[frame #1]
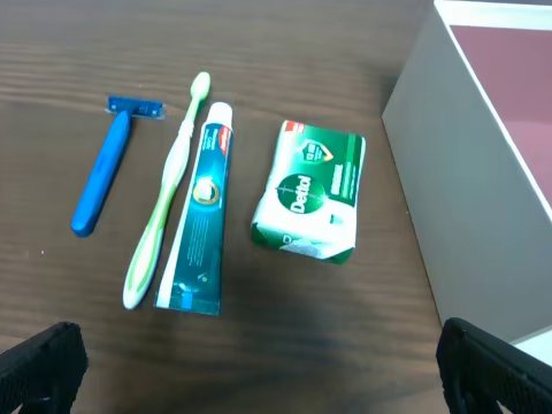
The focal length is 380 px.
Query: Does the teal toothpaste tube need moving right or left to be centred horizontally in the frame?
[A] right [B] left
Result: [A] right
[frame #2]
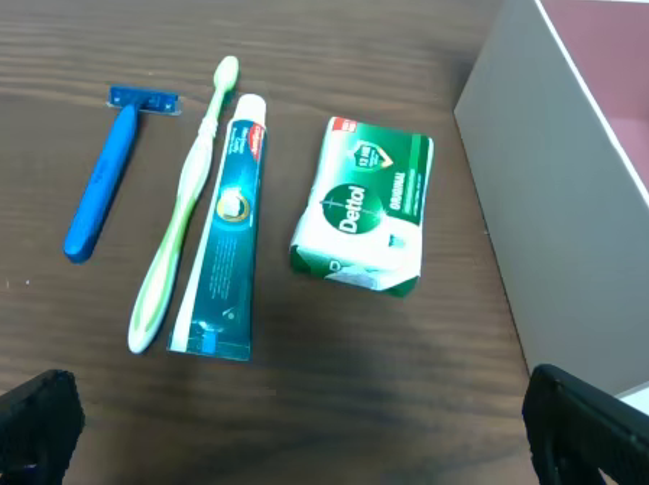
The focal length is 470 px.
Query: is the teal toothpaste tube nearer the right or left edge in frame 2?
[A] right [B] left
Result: [B] left
